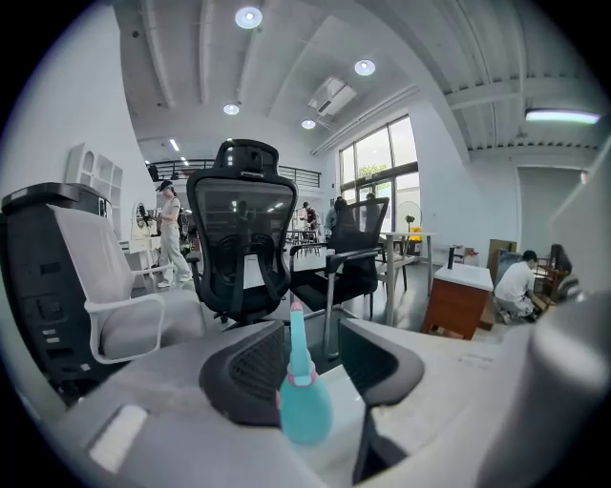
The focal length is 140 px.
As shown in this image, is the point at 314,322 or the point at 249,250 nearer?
the point at 249,250

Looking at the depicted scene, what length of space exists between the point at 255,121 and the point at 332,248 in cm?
633.0

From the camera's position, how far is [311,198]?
5.978 m

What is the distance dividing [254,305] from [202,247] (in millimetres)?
356

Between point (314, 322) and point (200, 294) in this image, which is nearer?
point (200, 294)

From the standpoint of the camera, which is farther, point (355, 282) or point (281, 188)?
point (355, 282)

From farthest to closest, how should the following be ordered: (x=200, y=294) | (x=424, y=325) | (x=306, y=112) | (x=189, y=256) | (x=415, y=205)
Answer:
(x=306, y=112), (x=415, y=205), (x=424, y=325), (x=189, y=256), (x=200, y=294)

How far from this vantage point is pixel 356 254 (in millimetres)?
656

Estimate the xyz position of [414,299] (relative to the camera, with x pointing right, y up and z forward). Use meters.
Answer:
(1.215, -0.613, 1.367)

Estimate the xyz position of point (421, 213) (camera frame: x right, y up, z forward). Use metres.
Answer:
(2.764, 0.790, 2.942)

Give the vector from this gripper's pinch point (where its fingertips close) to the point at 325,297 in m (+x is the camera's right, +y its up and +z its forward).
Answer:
(0.071, -0.189, 0.539)

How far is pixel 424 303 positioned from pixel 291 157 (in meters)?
6.314

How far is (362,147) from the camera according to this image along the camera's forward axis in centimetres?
428.3

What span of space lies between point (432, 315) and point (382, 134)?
507.3 cm

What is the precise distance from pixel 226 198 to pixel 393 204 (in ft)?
14.271

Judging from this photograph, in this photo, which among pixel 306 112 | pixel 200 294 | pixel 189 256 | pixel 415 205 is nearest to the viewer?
pixel 200 294

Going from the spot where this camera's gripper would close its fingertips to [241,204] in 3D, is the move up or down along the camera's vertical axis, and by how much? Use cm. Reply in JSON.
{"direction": "up", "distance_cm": 23.6}

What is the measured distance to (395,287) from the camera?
1.788 m

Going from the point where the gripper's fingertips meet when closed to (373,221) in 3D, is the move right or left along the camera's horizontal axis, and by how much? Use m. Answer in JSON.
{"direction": "right", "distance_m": 0.394}

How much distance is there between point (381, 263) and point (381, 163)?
12.982 feet

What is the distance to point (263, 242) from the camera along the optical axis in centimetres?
70.6

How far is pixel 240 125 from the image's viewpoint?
166.49 inches

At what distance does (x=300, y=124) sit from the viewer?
16.399 feet

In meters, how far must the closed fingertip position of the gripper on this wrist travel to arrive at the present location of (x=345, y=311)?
1.253

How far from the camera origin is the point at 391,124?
10.394 ft

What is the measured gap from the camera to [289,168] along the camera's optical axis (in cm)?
543.2

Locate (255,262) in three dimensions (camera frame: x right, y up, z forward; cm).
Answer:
(-24.2, -7.6, 63.7)
